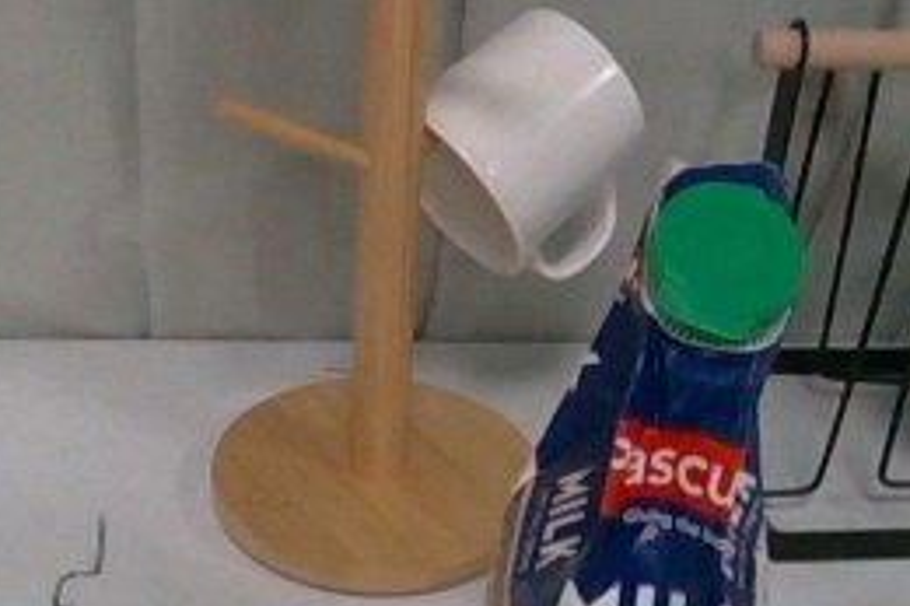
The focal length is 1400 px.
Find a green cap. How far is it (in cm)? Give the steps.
Pixel: (722, 257)
Endpoints: (645, 264), (803, 264)
Size in the image = 803 − 645 = 158 px
True size ≈ 3.0 cm
Distance from the camera = focal length × true size / size in the image = 1400 × 3.0 / 158 = 26.6 cm
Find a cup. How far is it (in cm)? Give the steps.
Pixel: (537, 117)
Endpoints: (448, 235), (617, 67)
Size in the image = √((617 − 448)² + (235 − 67)²) = 238 px
True size ≈ 8.5 cm
Distance from the camera = focal length × true size / size in the image = 1400 × 8.5 / 238 = 50.0 cm
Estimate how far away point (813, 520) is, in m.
0.525
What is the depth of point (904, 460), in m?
0.554
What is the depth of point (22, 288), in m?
0.612
